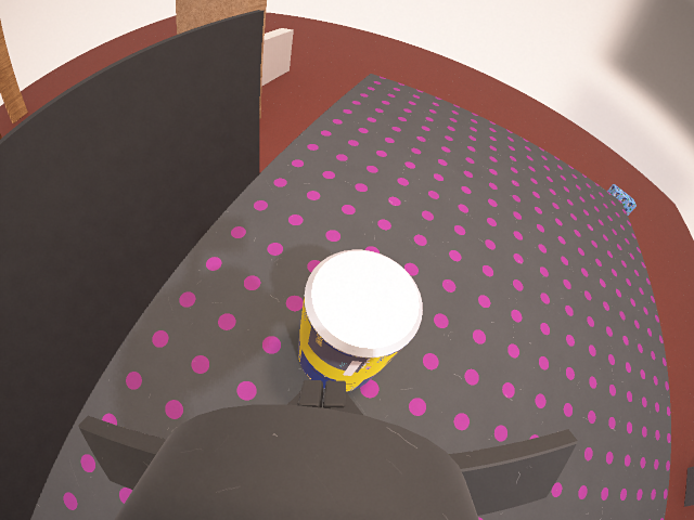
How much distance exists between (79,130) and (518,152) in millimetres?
840

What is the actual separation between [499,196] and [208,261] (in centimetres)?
43.5

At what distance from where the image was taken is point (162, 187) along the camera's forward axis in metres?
0.62

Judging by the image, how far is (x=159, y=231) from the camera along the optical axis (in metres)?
0.68

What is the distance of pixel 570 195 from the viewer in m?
0.53

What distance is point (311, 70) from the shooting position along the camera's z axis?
2334mm

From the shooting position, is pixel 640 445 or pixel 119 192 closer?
pixel 640 445

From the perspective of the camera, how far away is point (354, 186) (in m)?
0.40

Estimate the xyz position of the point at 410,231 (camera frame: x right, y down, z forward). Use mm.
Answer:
(78, -35, 376)

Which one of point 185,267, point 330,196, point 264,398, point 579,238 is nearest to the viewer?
point 264,398

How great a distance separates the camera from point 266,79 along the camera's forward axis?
2030 millimetres

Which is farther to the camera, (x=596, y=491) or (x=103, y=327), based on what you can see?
(x=103, y=327)

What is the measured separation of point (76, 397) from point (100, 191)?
0.50 metres

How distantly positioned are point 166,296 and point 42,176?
33.8 centimetres

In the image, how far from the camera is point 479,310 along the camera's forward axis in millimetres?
327

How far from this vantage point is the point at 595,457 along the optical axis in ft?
0.76

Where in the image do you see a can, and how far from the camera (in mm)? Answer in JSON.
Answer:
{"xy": [356, 316], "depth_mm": 176}

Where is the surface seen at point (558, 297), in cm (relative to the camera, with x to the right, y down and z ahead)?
(29.3, 5.2, 36.2)
